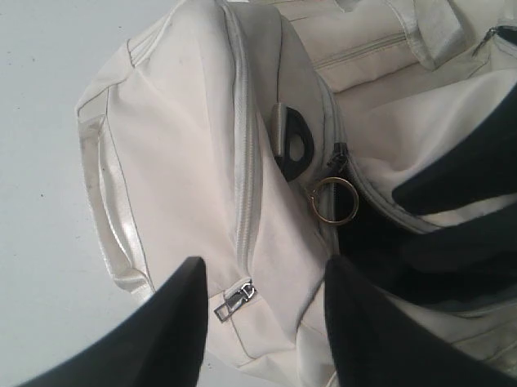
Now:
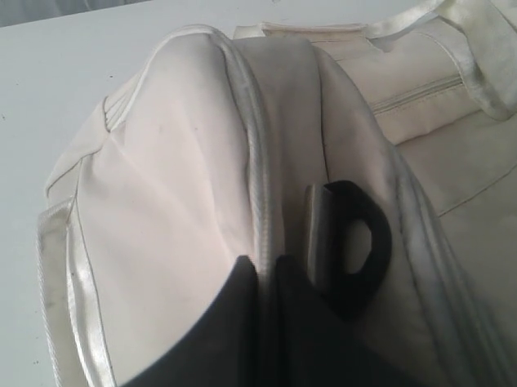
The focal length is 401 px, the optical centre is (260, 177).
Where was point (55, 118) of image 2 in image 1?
[74, 60]
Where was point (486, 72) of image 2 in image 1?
[422, 31]
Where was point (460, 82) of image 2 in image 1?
[404, 38]
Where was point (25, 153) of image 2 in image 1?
[52, 88]
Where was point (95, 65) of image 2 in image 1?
[104, 16]
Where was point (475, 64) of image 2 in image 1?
[417, 25]
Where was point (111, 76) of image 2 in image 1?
[118, 26]
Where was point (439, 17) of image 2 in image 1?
out of view
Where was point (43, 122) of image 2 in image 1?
[64, 64]
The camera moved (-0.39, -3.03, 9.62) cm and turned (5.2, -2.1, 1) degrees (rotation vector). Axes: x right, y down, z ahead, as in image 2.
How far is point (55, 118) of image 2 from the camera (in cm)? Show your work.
Match in image 1: (74, 60)
Lens distortion: small
With the camera's turn undone = (74, 60) rotated by (-5.2, 2.1, -1) degrees = (94, 103)
Shift in x = 94 - 55 = 39 px
Pixels from centre = 94 - 260 = -166 px
Depth = (focal length × move right - pixels from centre × move ahead) / shift = (401 × (-0.39) - (-166) × 9.62) / 39 = (-156.39 - (-1596.92)) / 39 = 1440.53 / 39 = 36.9 cm
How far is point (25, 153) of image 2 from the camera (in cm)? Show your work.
Match in image 1: (52, 88)
Lens distortion: small
With the camera's turn undone = (52, 88) rotated by (-5.2, 2.1, -1) degrees = (72, 130)
Shift in x = 72 - 25 = 47 px
Pixels from centre = 72 - 260 = -188 px
Depth = (focal length × move right - pixels from centre × move ahead) / shift = (401 × (-0.39) - (-188) × 9.62) / 47 = (-156.39 - (-1808.56)) / 47 = 1652.17 / 47 = 35.2 cm
